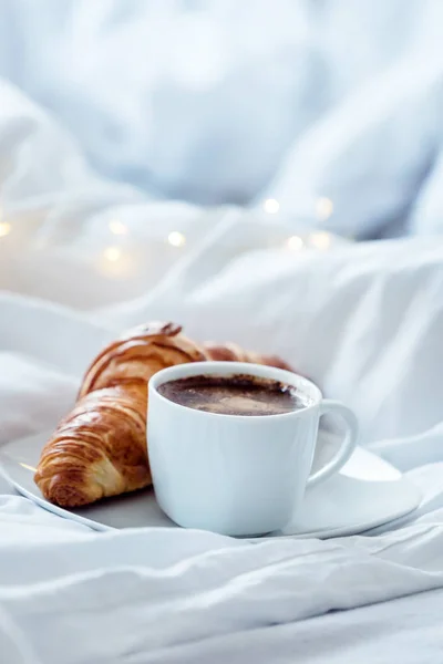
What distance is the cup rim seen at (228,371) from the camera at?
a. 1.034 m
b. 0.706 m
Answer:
b. 0.706 m
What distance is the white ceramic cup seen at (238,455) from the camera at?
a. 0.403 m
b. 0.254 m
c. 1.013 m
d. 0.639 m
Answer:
d. 0.639 m
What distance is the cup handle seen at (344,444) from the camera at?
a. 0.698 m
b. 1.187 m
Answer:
a. 0.698 m
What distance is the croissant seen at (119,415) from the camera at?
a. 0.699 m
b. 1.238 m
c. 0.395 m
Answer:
a. 0.699 m
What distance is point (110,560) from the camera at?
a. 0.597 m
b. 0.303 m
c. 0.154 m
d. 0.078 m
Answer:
a. 0.597 m
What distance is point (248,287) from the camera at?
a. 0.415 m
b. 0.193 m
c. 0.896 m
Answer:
c. 0.896 m
